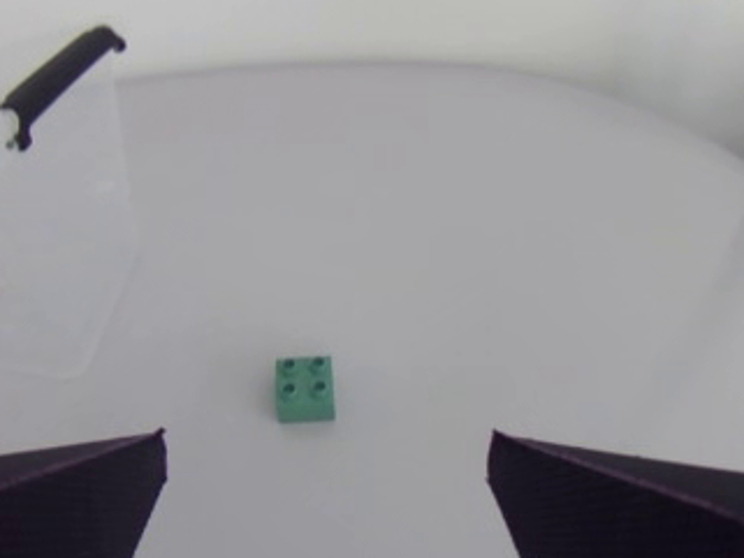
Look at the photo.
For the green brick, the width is 1.2 inches.
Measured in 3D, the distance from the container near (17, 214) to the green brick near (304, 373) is 6.9 inches.
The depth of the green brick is 11.3 inches.
